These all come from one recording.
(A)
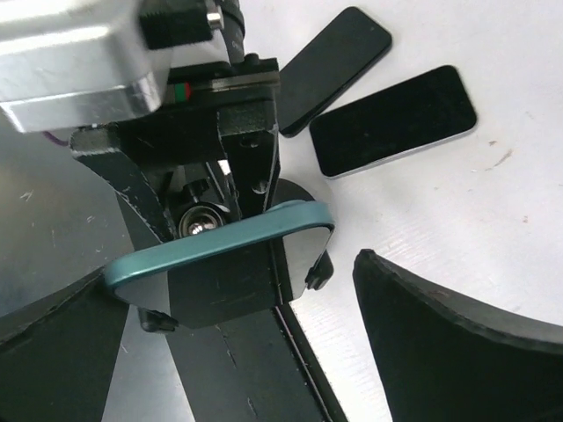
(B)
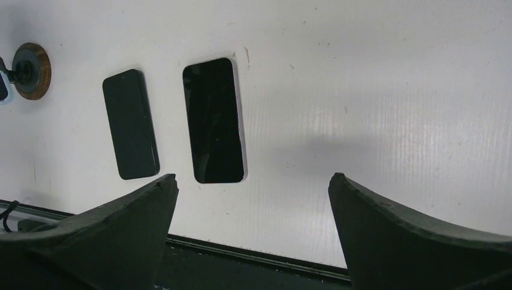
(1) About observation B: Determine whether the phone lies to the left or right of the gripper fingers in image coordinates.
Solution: Left.
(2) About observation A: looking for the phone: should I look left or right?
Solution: Right.
